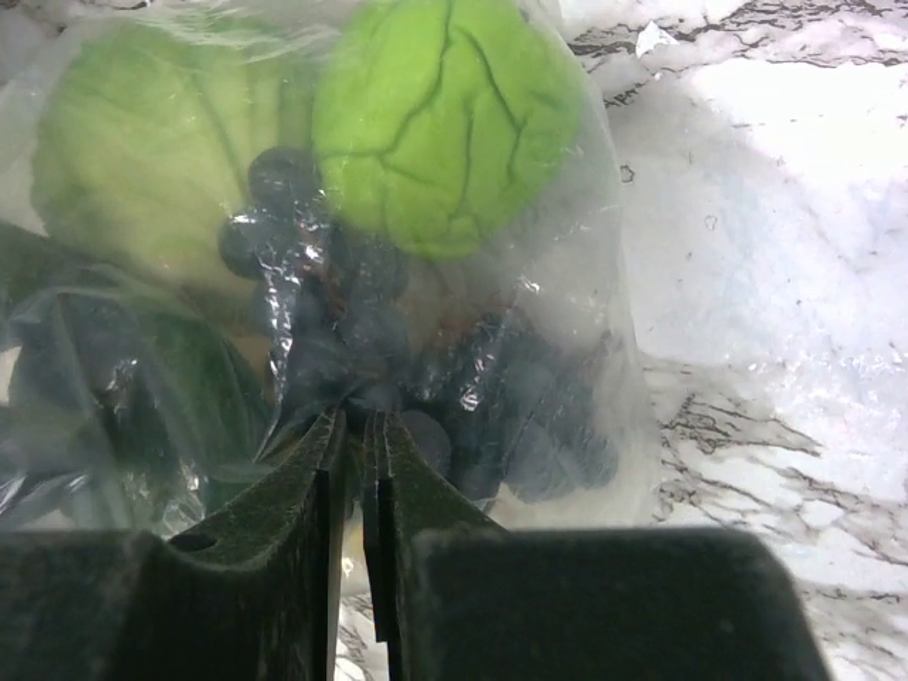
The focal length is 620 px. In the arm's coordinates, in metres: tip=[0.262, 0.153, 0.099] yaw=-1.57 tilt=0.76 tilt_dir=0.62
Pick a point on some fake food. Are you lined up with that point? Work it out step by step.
Fake food: pixel (441, 121)
Where the gripper would land if lowered vertically: (481, 336)
Error right in the image ≈ 0.008 m, after correcting for the viewing angle (in raw pixels, the point is left of the landing spot)
Error up in the image ≈ 0.070 m
Image right, in the arm's axes = (cos(yaw), sin(yaw)) = (cos(-1.57), sin(-1.57)) = (0.001, -1.000)
Image up, in the arm's axes = (-sin(yaw), cos(yaw)) = (1.000, 0.001)
Move = error right * image right + error up * image up = 0.008 * (0.001, -1.000) + 0.070 * (1.000, 0.001) = (0.070, -0.008) m
New position = tip + move = (0.262, 0.153) + (0.070, -0.008) = (0.332, 0.145) m
Length of the move = sqrt(0.070^2 + (-0.008)^2) = 0.070 m
Lined up (within 0.02 m)? 0.070 >= 0.02, so no
